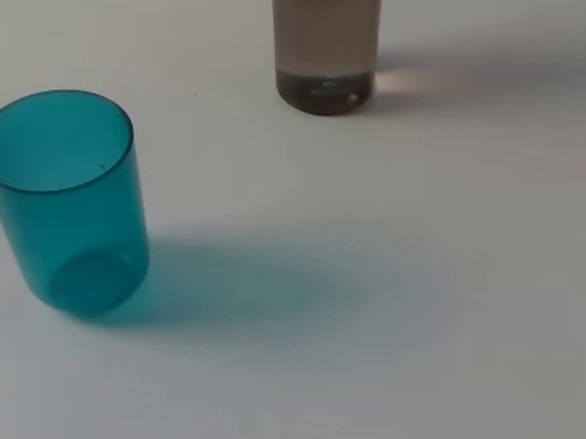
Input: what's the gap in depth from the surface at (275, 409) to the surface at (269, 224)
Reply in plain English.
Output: 8 centimetres behind.
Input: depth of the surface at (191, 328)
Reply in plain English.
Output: Its depth is about 46 centimetres.
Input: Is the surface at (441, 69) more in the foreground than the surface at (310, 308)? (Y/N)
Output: N
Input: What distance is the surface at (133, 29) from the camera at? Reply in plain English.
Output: Roughly 63 centimetres from the viewpoint.
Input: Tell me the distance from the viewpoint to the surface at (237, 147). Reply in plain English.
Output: 55 centimetres, roughly.
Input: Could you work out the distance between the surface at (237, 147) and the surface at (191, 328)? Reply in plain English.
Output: It's about 14 centimetres.
